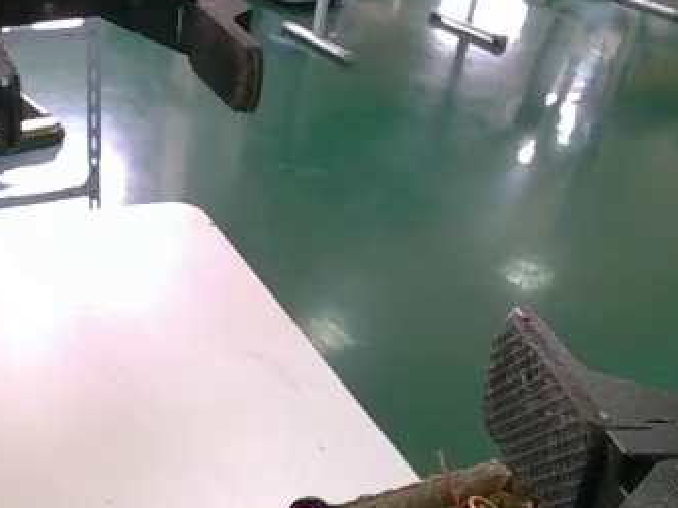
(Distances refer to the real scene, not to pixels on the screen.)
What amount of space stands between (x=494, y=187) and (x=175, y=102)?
3.950ft

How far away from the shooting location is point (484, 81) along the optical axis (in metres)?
3.978

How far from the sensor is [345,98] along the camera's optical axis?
11.939 feet

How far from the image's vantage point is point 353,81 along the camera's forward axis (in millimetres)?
3805

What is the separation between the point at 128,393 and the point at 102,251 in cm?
28.5

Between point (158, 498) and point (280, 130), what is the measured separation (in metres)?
2.559

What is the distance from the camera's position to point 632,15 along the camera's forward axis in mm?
5143

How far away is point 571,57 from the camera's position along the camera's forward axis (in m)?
4.392

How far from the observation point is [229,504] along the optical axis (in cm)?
80.6

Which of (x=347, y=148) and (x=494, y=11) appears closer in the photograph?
(x=347, y=148)

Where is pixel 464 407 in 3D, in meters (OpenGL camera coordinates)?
(0.266, -0.346, -2.077)

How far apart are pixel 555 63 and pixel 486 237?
1.769 m

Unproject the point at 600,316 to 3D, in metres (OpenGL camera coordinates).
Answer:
(0.663, -0.168, -2.526)

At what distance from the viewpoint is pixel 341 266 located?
2.524m

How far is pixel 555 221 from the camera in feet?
9.702

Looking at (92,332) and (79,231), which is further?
(79,231)

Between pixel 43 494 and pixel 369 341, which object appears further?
pixel 369 341

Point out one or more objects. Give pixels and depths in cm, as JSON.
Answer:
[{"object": "white table", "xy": [65, 371], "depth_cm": 91.9}]
